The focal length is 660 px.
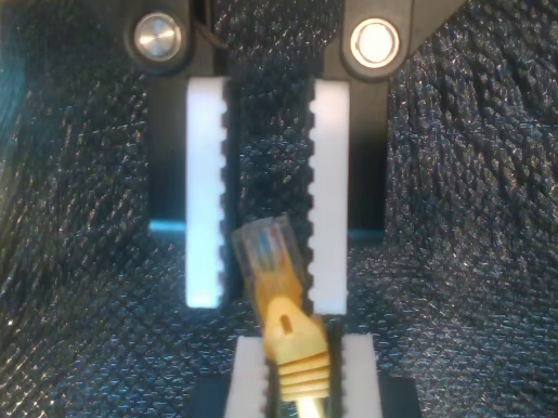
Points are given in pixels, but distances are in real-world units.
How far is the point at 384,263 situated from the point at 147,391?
182 millimetres

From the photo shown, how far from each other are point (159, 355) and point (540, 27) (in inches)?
13.80

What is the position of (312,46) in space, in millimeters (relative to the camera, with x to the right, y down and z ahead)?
(24, -118, 478)

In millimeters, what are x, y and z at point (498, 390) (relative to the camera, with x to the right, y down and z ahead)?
(143, 118, 425)

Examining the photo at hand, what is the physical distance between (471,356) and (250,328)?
14.9 cm

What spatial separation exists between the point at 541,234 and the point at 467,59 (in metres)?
0.133

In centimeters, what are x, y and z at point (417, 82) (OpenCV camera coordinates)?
(9.8, -8.9, 46.4)

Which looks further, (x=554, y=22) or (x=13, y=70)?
(x=13, y=70)

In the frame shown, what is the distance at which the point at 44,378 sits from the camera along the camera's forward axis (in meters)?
0.467

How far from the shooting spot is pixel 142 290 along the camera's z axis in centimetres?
46.6

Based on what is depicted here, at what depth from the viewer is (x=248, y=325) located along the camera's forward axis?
1.484 ft

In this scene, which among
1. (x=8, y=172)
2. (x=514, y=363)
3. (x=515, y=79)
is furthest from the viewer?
(x=8, y=172)

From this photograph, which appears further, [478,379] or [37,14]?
[37,14]

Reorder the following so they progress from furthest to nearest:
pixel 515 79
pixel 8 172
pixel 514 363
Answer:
pixel 8 172 > pixel 515 79 > pixel 514 363

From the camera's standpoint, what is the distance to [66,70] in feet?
1.629

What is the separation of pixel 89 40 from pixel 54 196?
0.118 m

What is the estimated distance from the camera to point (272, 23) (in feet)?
1.588

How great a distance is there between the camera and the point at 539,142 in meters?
0.449

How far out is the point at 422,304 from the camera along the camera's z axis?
0.441 metres

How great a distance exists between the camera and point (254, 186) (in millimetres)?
467

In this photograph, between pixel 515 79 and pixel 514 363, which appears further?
pixel 515 79

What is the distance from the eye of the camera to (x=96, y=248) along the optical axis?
476 mm

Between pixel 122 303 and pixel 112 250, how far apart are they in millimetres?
38
